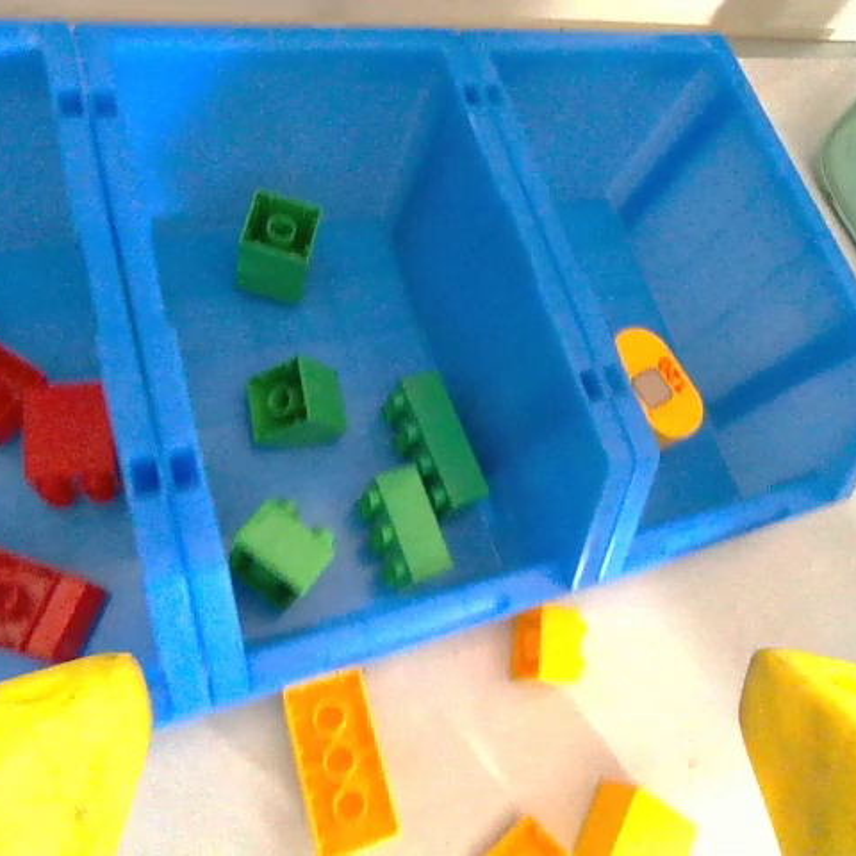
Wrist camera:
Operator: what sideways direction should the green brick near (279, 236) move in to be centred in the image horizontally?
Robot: right
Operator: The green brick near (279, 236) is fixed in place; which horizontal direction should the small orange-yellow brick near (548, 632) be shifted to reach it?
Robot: left
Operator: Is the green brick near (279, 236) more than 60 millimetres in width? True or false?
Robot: false
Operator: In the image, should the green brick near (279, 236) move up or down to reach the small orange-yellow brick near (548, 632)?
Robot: down
